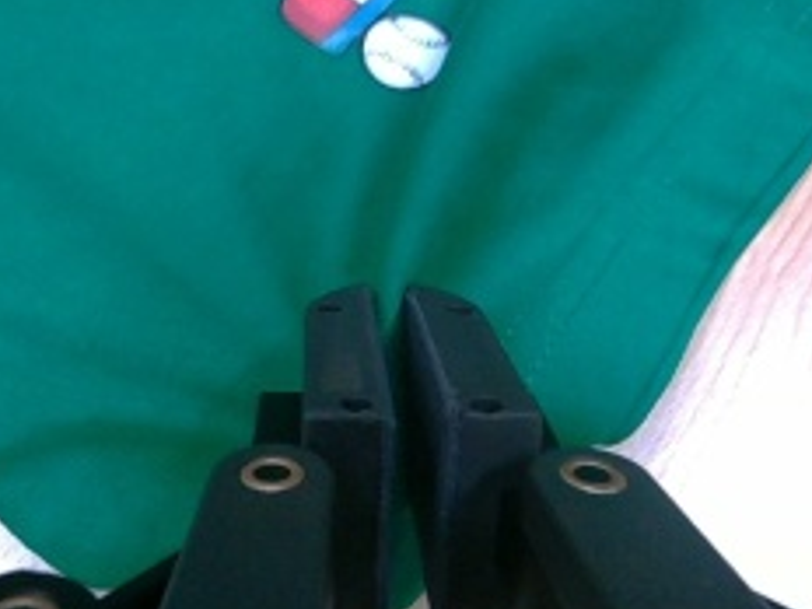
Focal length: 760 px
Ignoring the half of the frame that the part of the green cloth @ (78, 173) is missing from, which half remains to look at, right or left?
left
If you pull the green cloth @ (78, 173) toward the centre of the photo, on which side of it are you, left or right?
right
